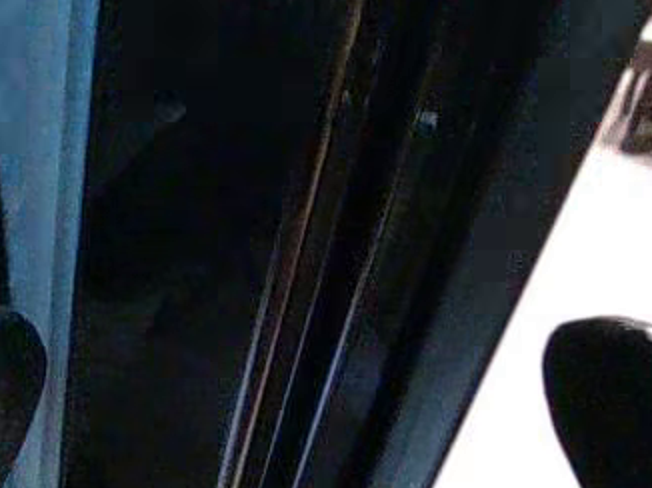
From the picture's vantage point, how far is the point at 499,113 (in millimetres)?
111

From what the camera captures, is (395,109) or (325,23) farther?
(395,109)

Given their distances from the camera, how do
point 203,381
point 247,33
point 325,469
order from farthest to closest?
point 325,469, point 203,381, point 247,33

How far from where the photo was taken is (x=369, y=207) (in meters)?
0.12

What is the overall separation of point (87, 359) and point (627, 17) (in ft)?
0.27

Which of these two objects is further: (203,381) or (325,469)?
(325,469)

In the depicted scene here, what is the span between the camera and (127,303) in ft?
0.34

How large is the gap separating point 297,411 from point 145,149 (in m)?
0.06

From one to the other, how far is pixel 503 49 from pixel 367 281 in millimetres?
39

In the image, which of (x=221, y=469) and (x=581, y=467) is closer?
(x=581, y=467)

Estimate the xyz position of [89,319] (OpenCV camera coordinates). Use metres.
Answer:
(-0.032, 0.010, 0.105)

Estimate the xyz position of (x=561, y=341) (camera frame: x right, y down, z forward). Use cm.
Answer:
(2.8, 1.2, 10.1)

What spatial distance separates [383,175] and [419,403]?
42mm

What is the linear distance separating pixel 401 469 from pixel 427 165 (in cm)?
5.9

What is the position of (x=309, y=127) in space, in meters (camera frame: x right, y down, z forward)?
(-0.002, -0.014, 0.094)

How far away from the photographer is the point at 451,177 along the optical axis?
0.12 m

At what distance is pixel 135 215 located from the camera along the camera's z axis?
9.7 cm

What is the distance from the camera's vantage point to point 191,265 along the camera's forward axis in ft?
0.33

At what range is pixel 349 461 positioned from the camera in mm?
145

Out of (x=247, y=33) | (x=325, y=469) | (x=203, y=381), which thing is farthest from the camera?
(x=325, y=469)

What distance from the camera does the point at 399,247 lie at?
0.12m

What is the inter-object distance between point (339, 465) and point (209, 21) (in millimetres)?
89

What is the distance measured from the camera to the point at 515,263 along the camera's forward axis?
123 millimetres
